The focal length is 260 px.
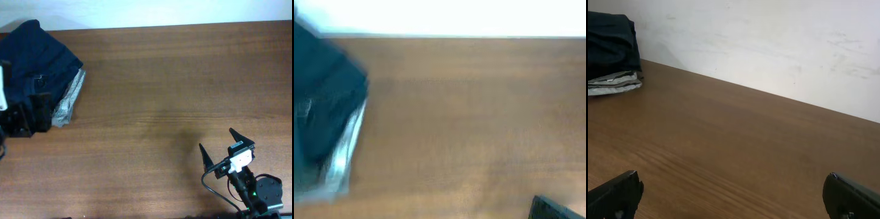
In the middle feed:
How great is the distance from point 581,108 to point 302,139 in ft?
2.23

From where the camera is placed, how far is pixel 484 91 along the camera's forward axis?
26.51 inches

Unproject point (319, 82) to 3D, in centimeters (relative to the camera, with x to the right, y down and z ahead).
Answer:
(-19.5, -4.4, 39.9)

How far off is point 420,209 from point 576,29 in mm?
708

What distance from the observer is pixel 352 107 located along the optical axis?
1.486 ft

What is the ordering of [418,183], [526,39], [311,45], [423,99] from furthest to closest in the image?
[526,39] → [423,99] → [418,183] → [311,45]

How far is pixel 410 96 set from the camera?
61.0cm

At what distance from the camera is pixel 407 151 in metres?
0.54

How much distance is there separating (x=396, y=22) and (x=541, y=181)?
0.51 metres

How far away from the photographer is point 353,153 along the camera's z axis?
50.8 cm

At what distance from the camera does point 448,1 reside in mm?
641

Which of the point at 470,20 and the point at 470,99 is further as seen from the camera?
the point at 470,20

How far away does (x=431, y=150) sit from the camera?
1.825ft

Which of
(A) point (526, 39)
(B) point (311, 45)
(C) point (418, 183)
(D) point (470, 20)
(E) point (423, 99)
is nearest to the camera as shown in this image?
(B) point (311, 45)

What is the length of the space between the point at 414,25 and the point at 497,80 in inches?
10.25

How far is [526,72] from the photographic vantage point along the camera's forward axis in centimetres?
74.0

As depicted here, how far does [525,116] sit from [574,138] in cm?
13.0

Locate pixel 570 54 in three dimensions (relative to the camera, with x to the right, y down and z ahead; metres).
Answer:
(0.381, -0.161, 0.822)

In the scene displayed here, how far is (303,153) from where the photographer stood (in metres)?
0.37

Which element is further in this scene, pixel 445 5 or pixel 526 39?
pixel 526 39

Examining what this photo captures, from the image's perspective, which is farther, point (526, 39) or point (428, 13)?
point (526, 39)

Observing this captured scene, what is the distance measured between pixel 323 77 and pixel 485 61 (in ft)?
1.47

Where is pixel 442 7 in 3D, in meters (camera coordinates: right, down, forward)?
(0.003, -0.252, 0.654)
